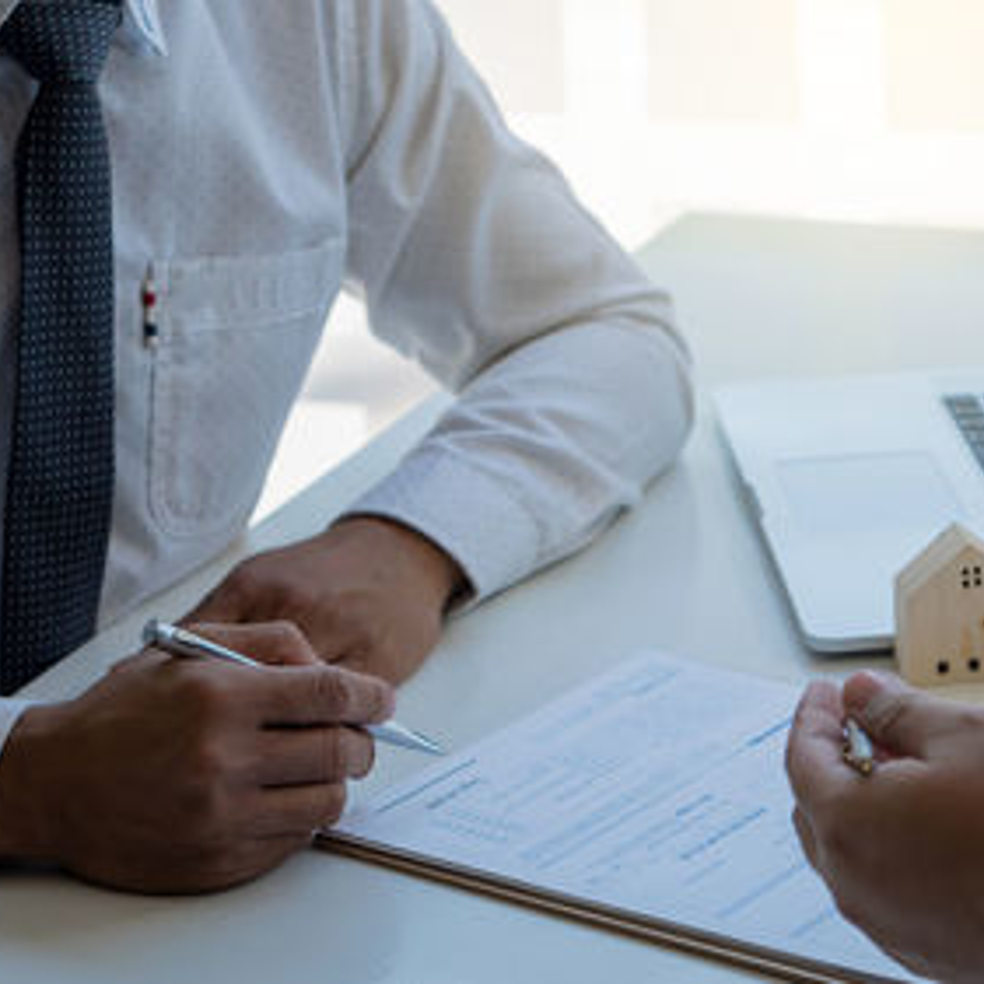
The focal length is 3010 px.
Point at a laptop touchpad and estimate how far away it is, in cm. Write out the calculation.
Location: (866, 492)
Opposite edges: (782, 492), (954, 495)
Span in pixels = √((954 - 782)² + (495 - 492)²) = 172 px
Real span ≈ 8.3 cm
Distance from the camera = focal length × real span / span in pixels = 3010 × 8.3 / 172 = 145.3 cm
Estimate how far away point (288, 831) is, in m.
1.11
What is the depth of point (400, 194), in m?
1.50
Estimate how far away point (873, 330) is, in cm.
172.5
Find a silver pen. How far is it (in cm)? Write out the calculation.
Location: (215, 649)
Opposite edges: (145, 628), (442, 751)
Span in pixels = √((442 - 145)² + (751 - 628)²) = 321 px
Real span ≈ 12.1 cm
Distance from the camera = focal length × real span / span in pixels = 3010 × 12.1 / 321 = 113.5 cm
